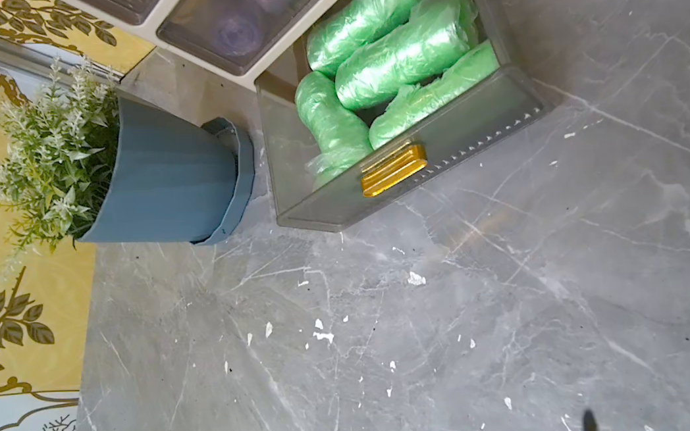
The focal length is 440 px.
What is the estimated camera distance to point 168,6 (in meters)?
0.279

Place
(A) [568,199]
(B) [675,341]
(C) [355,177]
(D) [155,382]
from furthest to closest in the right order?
(D) [155,382] > (C) [355,177] > (A) [568,199] > (B) [675,341]

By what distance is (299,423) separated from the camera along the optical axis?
1.196 ft

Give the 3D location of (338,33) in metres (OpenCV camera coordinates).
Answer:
(-0.003, -0.126, 0.330)

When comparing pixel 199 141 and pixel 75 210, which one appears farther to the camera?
pixel 199 141

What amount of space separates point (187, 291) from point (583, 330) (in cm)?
42.2

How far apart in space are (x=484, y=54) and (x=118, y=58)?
754 millimetres

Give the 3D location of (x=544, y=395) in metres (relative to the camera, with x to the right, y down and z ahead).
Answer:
(0.111, 0.092, 0.239)

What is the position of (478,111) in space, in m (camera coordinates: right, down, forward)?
(0.077, -0.055, 0.247)

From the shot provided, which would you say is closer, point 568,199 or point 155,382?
point 568,199

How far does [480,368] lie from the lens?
266mm

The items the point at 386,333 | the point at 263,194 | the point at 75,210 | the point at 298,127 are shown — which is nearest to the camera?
the point at 386,333

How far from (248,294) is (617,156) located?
33.6cm

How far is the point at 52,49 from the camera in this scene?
0.771 metres

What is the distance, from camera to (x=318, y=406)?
354 mm

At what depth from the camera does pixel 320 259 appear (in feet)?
1.248

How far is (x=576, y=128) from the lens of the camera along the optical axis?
0.250 m

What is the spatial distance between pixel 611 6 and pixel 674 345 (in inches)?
6.99

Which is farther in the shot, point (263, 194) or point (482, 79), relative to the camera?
point (263, 194)

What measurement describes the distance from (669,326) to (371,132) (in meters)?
0.196

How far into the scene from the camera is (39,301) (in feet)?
2.395

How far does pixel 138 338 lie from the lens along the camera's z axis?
0.589m

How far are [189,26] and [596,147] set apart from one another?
0.855 feet
